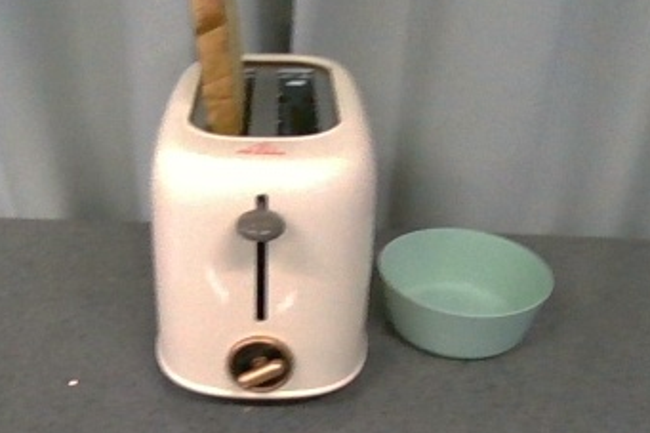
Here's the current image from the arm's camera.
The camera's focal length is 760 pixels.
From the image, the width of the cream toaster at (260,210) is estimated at 121 millimeters.
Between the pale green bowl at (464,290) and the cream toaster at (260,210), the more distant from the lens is the pale green bowl.
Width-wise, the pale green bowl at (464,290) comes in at 116 millimeters.
